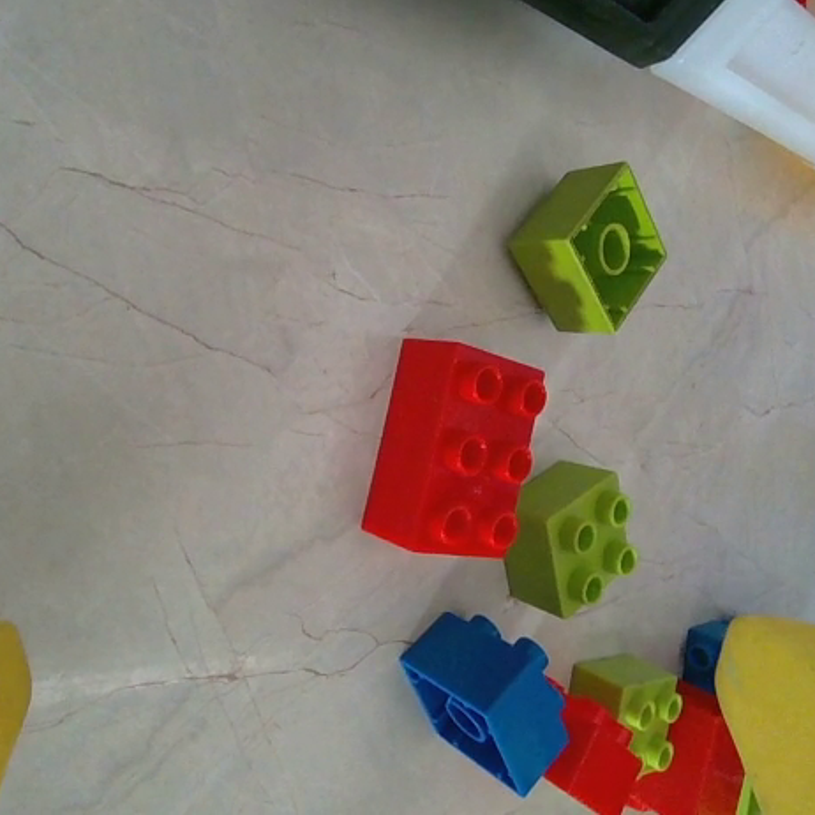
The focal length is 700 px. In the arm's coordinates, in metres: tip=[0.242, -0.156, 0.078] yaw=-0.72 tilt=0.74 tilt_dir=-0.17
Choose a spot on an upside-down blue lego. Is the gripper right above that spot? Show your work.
Upside-down blue lego: pixel (487, 701)
Spot straight below the gripper: (183, 545)
Gap right in the picture ≈ 0.060 m
Gap up in the picture ≈ -0.041 m
Picture right, in the arm's axes = (cos(yaw), sin(yaw)) = (cos(-0.72), sin(-0.72)) = (0.752, -0.659)
Picture up, in the arm's axes = (-sin(yaw), cos(yaw)) = (0.659, 0.752)
Move = gap right × picture right + gap up × picture up = 0.060 × (0.752, -0.659) + (-0.041) × (0.659, 0.752) = (0.018, -0.070) m
New position = tip + move = (0.242, -0.156) + (0.018, -0.070) = (0.260, -0.226) m
Length of the move = √(0.018² + (-0.070)²) = 0.072 m
Lined up (within 0.02 m)? 0.072 ≥ 0.02, so no
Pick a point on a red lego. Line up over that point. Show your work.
Red lego: pixel (456, 445)
Spot straight below the gripper: (183, 545)
Gap right in the picture ≈ 0.054 m
Gap up in the picture ≈ 0.018 m
Picture right, in the arm's axes = (cos(yaw), sin(yaw)) = (cos(-0.72), sin(-0.72)) = (0.752, -0.659)
Picture up, in the arm's axes = (-sin(yaw), cos(yaw)) = (0.659, 0.752)
Move = gap right × picture right + gap up × picture up = 0.054 × (0.752, -0.659) + 0.018 × (0.659, 0.752) = (0.052, -0.022) m
New position = tip + move = (0.242, -0.156) + (0.052, -0.022) = (0.294, -0.178) m
Length of the move = √(0.052² + (-0.022)²) = 0.056 m
Lined up already (within 0.02 m)? 0.056 ≥ 0.02, so no
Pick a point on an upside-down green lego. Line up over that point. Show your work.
Upside-down green lego: pixel (588, 247)
Spot straight below the gripper: (183, 545)
Gap right in the picture ≈ 0.101 m
Gap up in the picture ≈ 0.064 m
Picture right, in the arm's axes = (cos(yaw), sin(yaw)) = (cos(-0.72), sin(-0.72)) = (0.752, -0.659)
Picture up, in the arm's axes = (-sin(yaw), cos(yaw)) = (0.659, 0.752)
Move = gap right × picture right + gap up × picture up = 0.101 × (0.752, -0.659) + 0.064 × (0.659, 0.752) = (0.118, -0.018) m
New position = tip + move = (0.242, -0.156) + (0.118, -0.018) = (0.360, -0.174) m
Length of the move = √(0.118² + (-0.018)²) = 0.119 m
Lined up already (within 0.02 m)? 0.119 ≥ 0.02, so no
